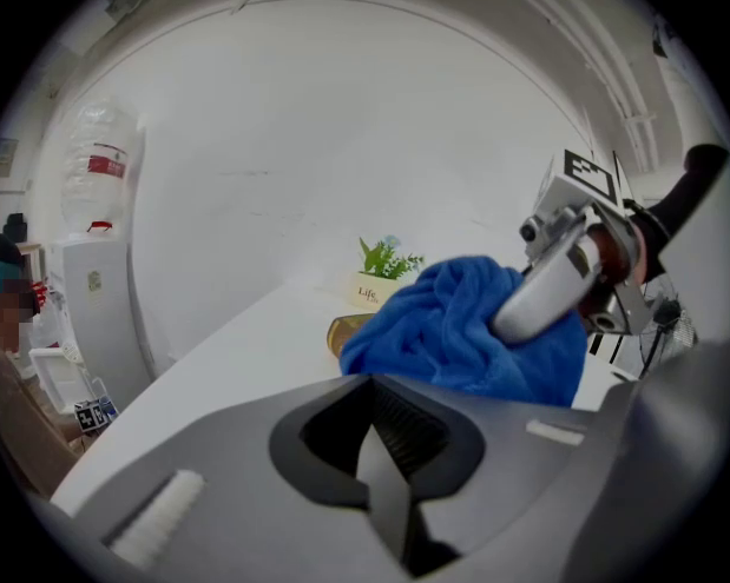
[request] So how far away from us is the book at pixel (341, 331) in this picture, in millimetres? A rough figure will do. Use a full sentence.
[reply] The book at pixel (341, 331) is at a depth of 187 millimeters.
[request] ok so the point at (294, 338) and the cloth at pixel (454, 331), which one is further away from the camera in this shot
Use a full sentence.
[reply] In this photo, of the point at (294, 338) and the cloth at pixel (454, 331), the more distant one is the point at (294, 338).
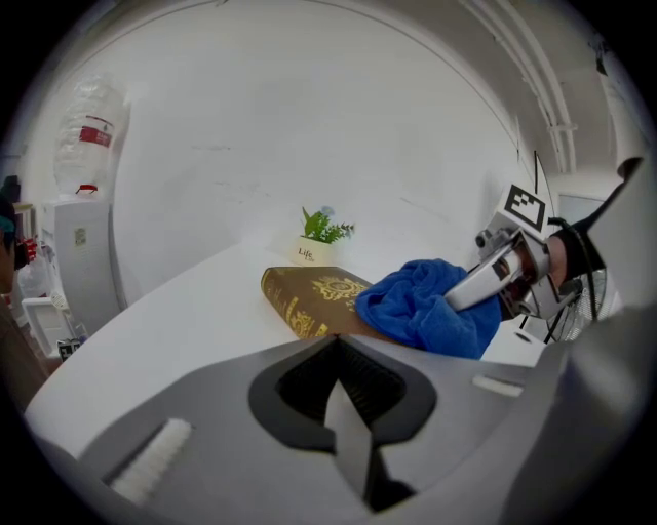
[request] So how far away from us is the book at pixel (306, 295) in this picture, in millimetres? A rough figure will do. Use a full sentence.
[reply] The book at pixel (306, 295) is at a depth of 168 millimeters.
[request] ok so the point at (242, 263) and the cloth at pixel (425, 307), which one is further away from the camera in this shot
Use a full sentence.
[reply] In this photo, of the point at (242, 263) and the cloth at pixel (425, 307), the more distant one is the point at (242, 263).
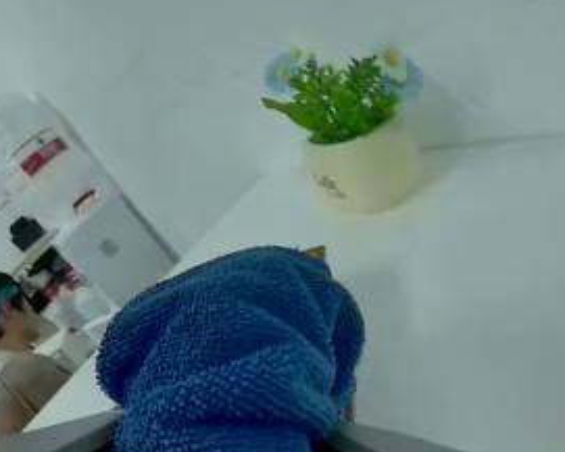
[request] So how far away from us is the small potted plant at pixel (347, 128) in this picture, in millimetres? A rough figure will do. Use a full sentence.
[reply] The small potted plant at pixel (347, 128) is at a depth of 291 millimeters.
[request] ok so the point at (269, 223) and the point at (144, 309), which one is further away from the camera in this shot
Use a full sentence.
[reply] In this photo, of the point at (269, 223) and the point at (144, 309), the more distant one is the point at (269, 223).
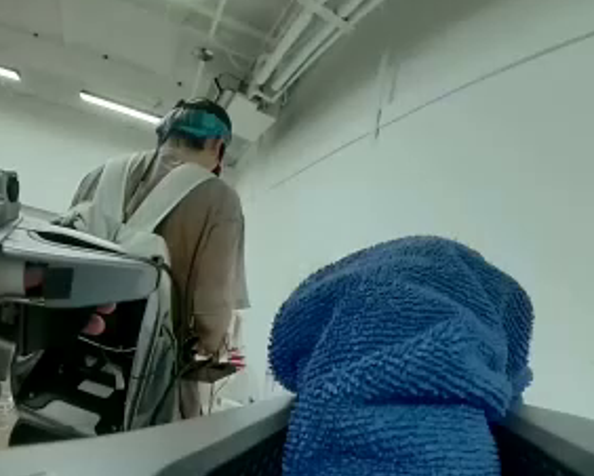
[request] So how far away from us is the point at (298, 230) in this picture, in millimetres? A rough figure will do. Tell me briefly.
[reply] The point at (298, 230) is at a depth of 2462 millimeters.
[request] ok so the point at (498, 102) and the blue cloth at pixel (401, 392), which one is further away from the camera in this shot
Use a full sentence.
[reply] In this photo, of the point at (498, 102) and the blue cloth at pixel (401, 392), the more distant one is the point at (498, 102).
